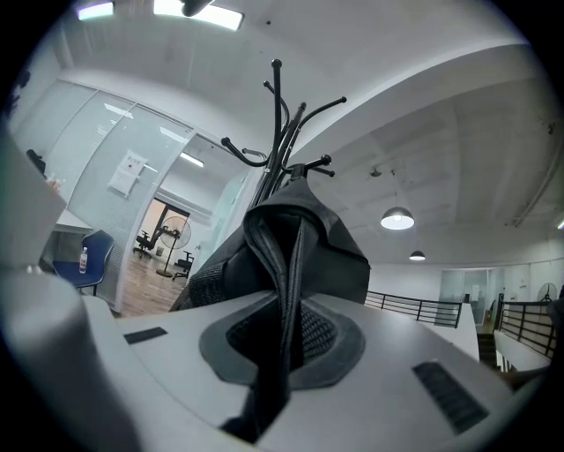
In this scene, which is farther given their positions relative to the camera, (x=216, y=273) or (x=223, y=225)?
(x=223, y=225)

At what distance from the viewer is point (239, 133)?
1.619 m

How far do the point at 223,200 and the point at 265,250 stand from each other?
218.5 centimetres

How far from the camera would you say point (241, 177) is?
1853 millimetres

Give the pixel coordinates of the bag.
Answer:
(295,256)

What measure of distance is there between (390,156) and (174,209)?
5.542 m

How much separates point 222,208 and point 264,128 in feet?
4.646

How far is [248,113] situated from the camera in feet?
5.522

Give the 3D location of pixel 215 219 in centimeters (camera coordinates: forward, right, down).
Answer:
(189.1, -107.2, -7.6)

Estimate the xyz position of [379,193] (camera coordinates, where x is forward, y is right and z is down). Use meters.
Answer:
(2.591, 2.088, -0.684)

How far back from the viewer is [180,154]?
48.40 inches

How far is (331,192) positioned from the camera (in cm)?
313.5

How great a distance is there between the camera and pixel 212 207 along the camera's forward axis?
3.698 m

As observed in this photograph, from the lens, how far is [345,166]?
2.333m

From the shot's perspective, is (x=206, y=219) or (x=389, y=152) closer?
(x=389, y=152)

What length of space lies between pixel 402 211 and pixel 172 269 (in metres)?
4.901

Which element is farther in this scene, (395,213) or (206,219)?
(206,219)

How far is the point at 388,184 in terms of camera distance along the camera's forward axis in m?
2.277
